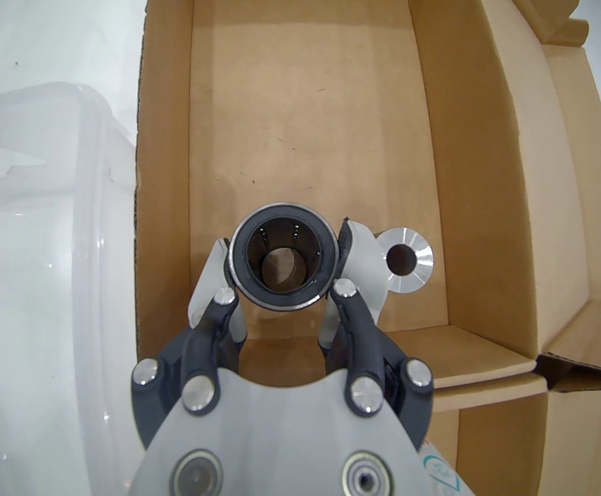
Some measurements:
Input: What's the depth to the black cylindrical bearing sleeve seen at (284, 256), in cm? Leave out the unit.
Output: 17.3
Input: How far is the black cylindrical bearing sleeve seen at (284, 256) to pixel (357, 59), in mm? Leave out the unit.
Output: 181
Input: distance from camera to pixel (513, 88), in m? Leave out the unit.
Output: 0.122
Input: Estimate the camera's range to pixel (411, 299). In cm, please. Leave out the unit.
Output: 17.5
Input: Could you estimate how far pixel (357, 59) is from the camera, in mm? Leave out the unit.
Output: 186
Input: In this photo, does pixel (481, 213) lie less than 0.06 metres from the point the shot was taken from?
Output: no
